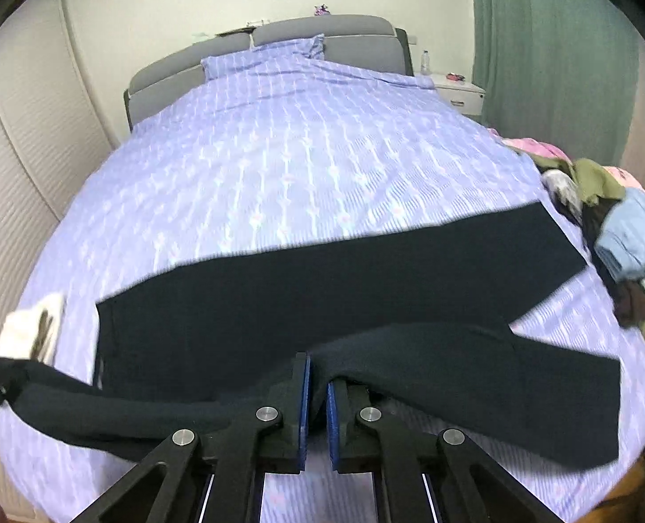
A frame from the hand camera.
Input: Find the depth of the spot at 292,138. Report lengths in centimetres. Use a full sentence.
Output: The distance between the lens and the spot at 292,138 is 66.8 cm.
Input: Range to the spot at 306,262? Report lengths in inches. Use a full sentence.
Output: The depth of the spot at 306,262 is 15.7 in.
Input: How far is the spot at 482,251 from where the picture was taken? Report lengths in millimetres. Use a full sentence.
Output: The camera sees the spot at 482,251 at a depth of 393 mm.
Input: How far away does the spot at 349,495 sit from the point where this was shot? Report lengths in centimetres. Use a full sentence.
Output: From the viewpoint of this photo, the spot at 349,495 is 20.4 cm away.
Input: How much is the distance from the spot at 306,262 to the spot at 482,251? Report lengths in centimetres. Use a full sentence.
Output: Measured in 3D, the distance from the spot at 306,262 to the spot at 482,251 is 28.5 cm.
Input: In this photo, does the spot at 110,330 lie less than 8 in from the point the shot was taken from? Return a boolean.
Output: False
